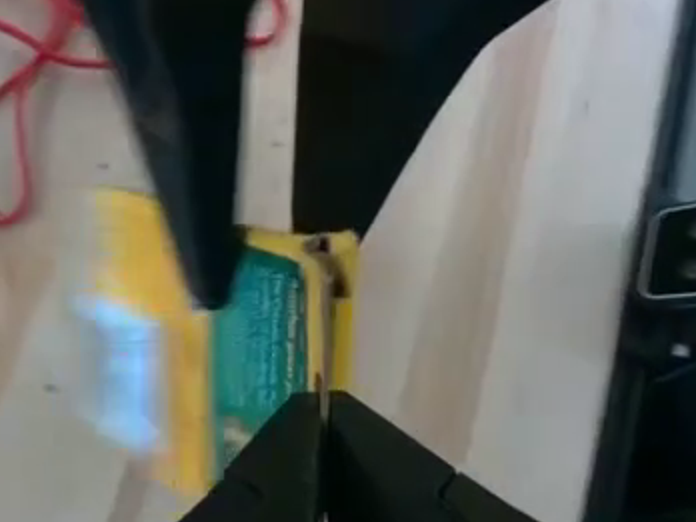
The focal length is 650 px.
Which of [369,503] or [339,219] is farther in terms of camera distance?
[339,219]

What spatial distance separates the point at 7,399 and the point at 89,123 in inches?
3.72

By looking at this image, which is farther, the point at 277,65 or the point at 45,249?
the point at 277,65

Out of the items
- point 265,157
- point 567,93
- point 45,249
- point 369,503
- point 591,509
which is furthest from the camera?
point 567,93

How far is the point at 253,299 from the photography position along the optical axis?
4.62 inches

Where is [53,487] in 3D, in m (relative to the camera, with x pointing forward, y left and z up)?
(0.188, 0.092, -0.071)

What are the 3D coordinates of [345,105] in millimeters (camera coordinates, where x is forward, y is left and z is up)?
(126, 1, 29)

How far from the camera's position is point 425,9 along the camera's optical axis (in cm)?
11.4

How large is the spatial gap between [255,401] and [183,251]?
31 millimetres

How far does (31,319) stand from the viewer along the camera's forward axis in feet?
0.633

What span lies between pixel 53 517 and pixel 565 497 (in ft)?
0.669

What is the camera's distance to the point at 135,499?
7.83 inches

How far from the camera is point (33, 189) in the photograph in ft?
0.655

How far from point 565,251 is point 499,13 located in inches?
7.72

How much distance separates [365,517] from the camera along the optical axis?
0.077 metres

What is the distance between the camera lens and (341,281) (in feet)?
0.381

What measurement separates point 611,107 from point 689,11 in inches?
3.24

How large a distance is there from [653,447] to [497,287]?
4.01 inches

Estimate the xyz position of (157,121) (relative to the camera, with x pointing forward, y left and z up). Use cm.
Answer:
(10.1, 3.0, 2.2)

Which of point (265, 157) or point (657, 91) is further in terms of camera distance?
point (657, 91)

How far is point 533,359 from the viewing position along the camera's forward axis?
0.281 meters

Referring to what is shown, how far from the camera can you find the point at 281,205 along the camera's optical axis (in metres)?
0.239

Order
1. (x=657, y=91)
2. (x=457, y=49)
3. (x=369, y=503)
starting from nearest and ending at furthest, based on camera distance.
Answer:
(x=369, y=503) < (x=457, y=49) < (x=657, y=91)
